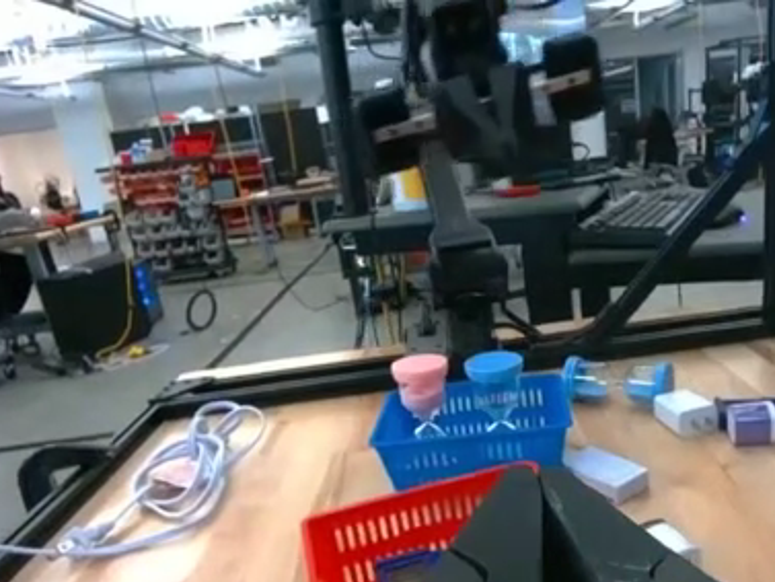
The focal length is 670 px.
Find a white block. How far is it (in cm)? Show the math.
Position in the image: (683, 410)
Edge pixels: (654, 413), (716, 413)
Size in the image = 716 - 654 = 62 px
Actual size ~ 5.2 cm
Distance = focal length * actual size / size in the image = 670 * 5.2 / 62 = 56.2 cm
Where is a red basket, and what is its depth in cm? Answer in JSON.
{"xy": [403, 523], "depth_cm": 42.0}
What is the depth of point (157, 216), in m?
4.672
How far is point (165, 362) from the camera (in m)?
3.767
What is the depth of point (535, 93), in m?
0.504
